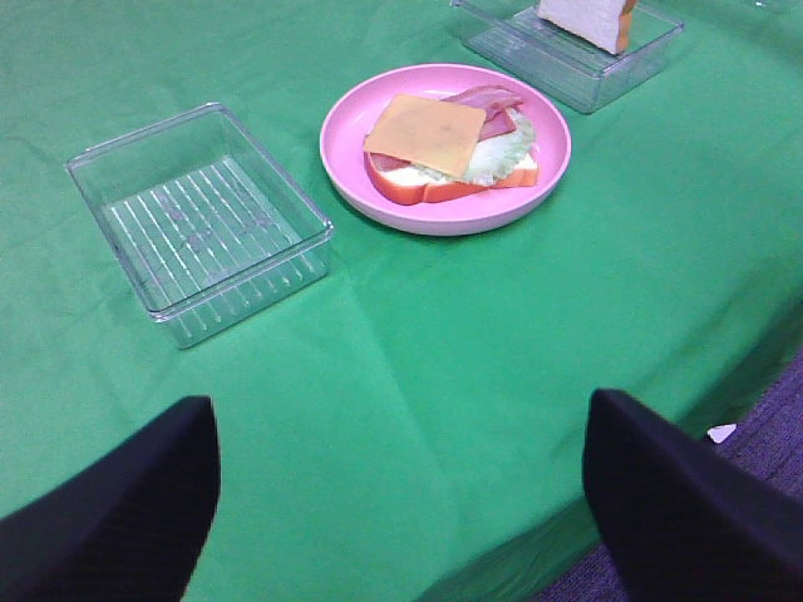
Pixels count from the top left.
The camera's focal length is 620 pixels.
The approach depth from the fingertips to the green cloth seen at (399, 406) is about 9 inches.
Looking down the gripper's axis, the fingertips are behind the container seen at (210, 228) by 15 inches.
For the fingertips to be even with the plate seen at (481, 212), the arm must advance 15 inches.
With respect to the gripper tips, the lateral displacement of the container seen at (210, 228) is 6 inches left.
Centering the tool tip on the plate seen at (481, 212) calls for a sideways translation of 3 inches right.
